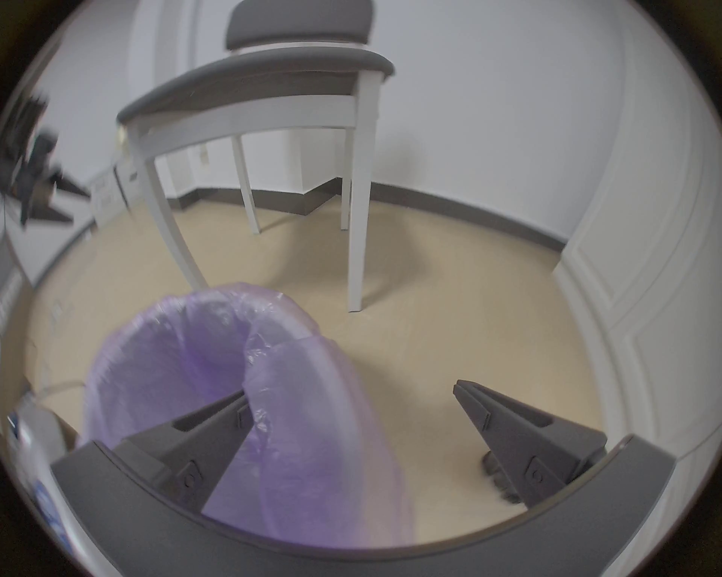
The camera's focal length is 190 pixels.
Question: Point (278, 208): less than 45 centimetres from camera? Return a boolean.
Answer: False

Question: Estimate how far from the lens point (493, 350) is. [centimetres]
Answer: Depth: 37.3 centimetres.

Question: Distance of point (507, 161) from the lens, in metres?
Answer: That's 0.588 metres.

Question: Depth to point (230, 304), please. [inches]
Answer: Approximately 5.5 inches.

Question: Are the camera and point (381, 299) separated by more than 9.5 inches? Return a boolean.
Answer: True

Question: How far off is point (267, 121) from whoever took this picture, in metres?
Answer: It's roughly 0.171 metres from the lens.

